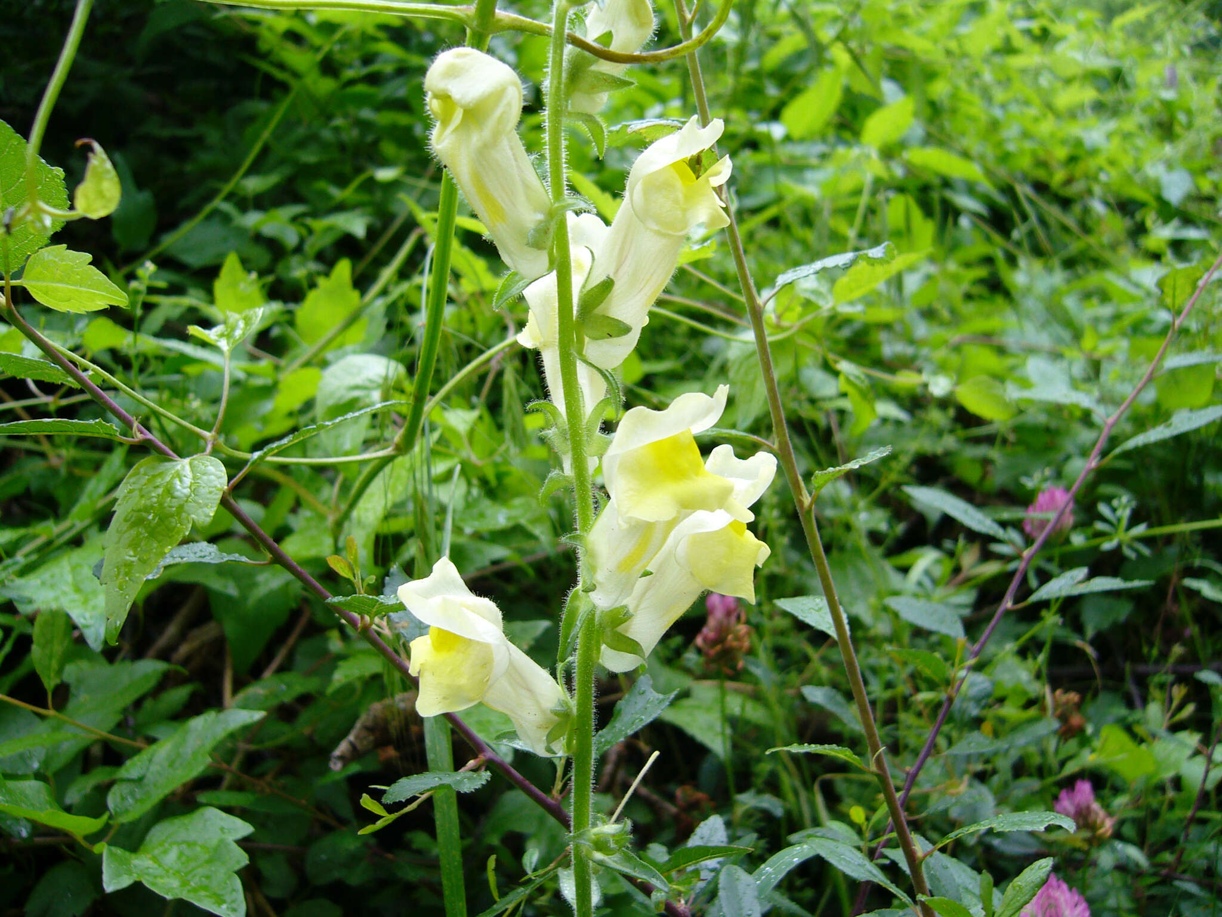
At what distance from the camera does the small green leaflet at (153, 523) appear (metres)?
0.21
